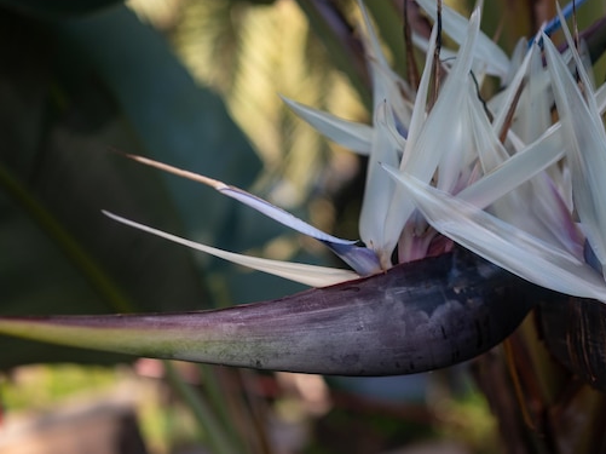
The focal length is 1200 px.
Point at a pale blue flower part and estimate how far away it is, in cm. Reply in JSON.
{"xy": [281, 216], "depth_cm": 70.4}
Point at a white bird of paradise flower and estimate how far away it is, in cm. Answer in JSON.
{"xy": [483, 166], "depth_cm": 72.8}
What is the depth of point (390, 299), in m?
0.650
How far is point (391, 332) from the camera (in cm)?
64.5
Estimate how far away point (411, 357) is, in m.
0.651
